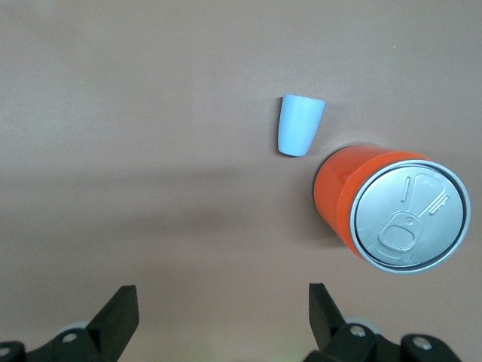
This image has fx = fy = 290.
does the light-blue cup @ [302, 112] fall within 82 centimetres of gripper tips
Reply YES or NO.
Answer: YES
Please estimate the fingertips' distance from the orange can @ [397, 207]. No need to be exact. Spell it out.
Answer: thirty-six centimetres
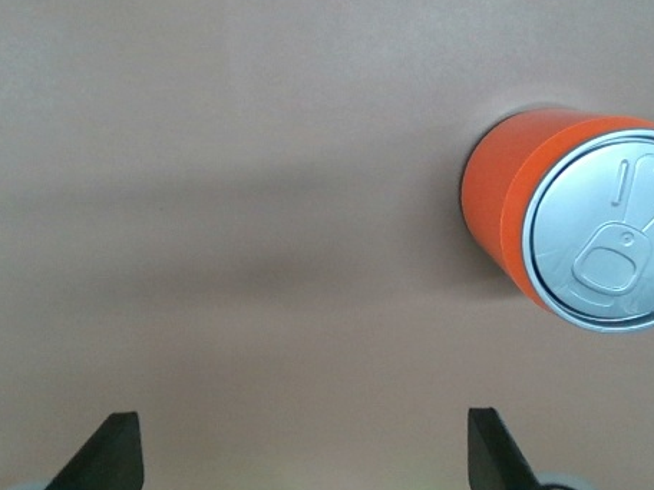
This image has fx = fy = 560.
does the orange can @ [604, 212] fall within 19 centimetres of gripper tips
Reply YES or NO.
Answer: NO
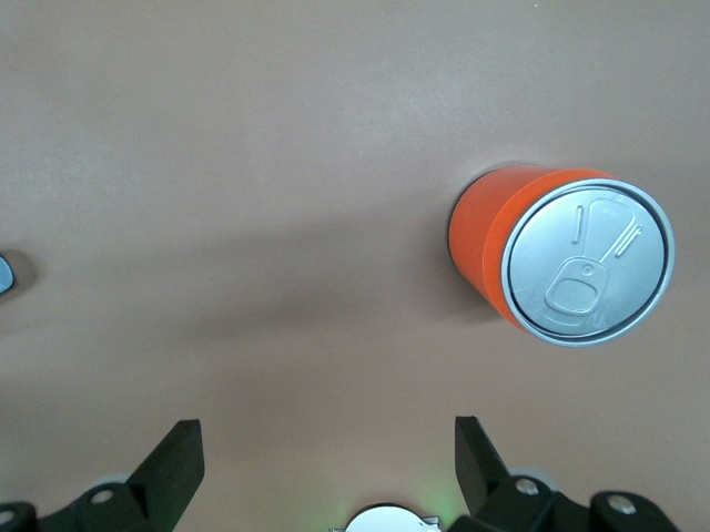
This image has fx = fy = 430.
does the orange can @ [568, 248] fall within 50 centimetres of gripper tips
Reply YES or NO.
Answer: YES
